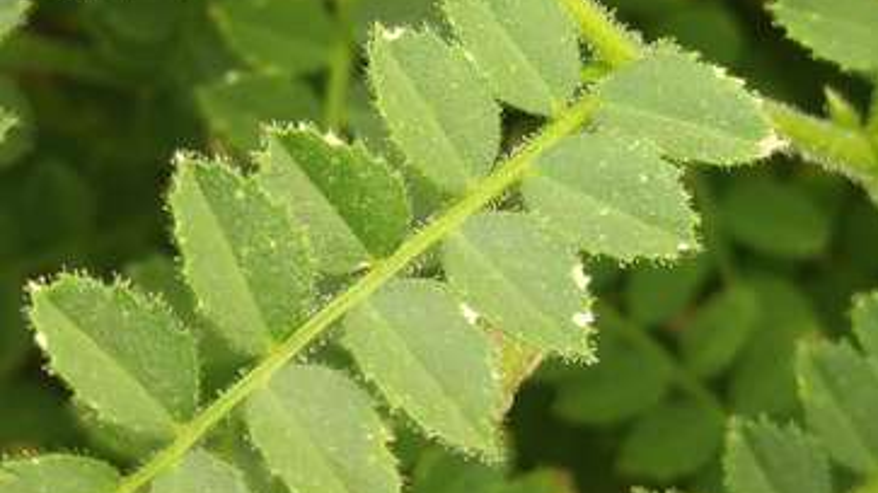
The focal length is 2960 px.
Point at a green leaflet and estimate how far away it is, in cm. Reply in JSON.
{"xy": [240, 254], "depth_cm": 18.5}
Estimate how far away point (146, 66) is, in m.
0.26
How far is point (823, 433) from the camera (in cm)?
21.6
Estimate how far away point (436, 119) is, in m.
0.19
